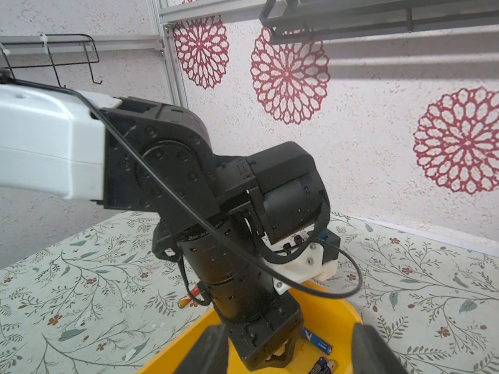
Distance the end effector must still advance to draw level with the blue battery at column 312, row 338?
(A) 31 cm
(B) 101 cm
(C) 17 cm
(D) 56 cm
C
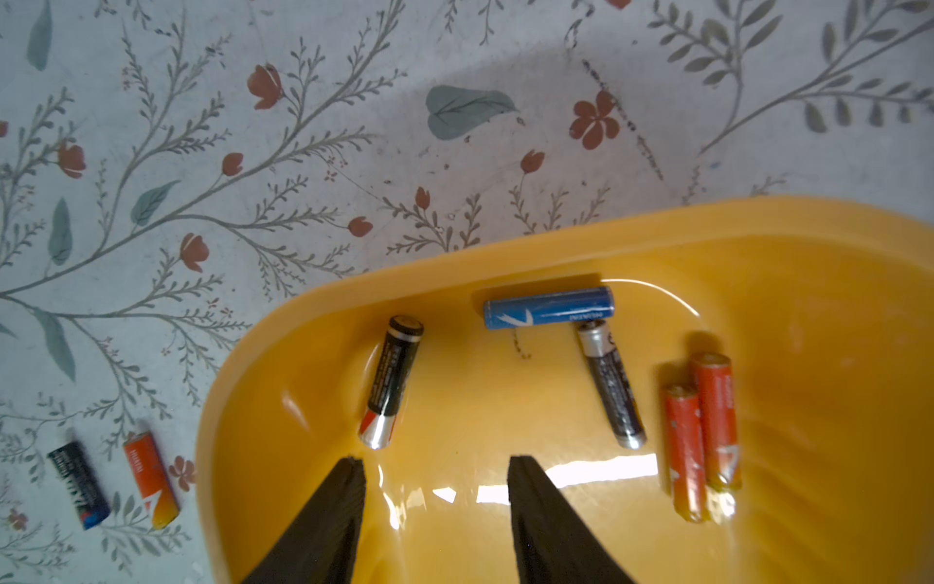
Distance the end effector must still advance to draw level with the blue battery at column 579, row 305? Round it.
3 cm
